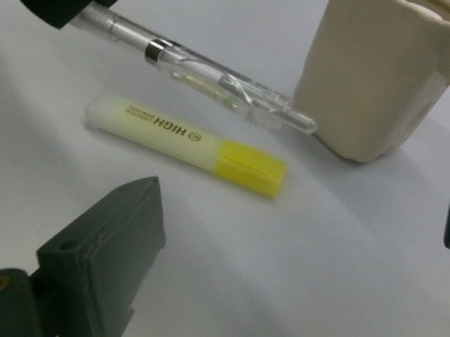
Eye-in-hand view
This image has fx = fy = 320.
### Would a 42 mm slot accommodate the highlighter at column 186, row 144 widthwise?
Yes

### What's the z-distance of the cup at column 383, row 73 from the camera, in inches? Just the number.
7.2

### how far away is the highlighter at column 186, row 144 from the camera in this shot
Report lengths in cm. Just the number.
18.2

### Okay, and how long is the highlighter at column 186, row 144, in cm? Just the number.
11.7

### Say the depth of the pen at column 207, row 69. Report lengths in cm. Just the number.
11.6

